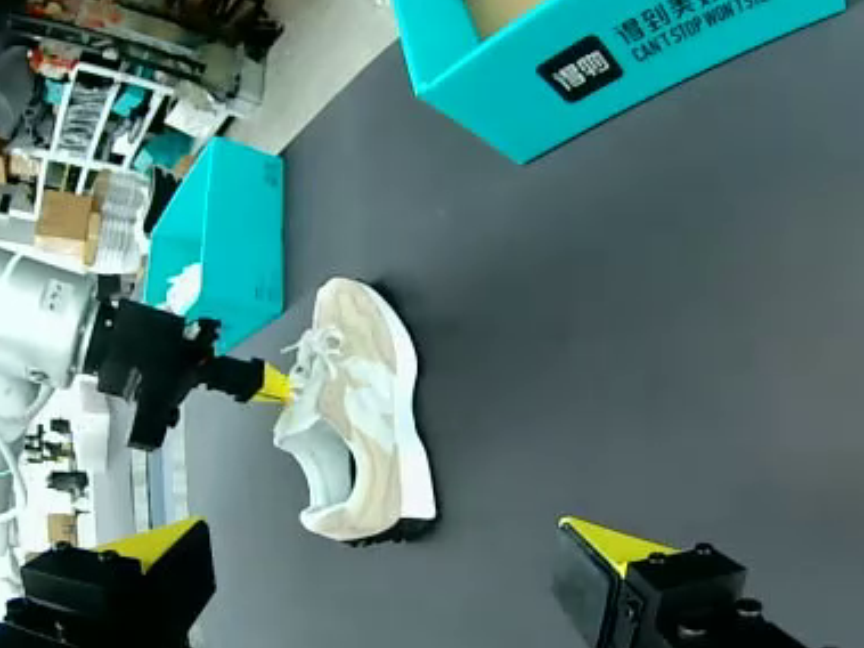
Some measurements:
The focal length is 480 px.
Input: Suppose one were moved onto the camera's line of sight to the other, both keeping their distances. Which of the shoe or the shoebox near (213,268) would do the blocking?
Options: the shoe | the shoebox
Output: the shoe
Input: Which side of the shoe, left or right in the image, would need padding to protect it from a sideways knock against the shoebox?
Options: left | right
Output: left
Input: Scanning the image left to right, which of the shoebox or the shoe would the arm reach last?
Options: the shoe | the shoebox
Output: the shoe
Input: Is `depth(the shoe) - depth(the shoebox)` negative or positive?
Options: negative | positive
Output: negative
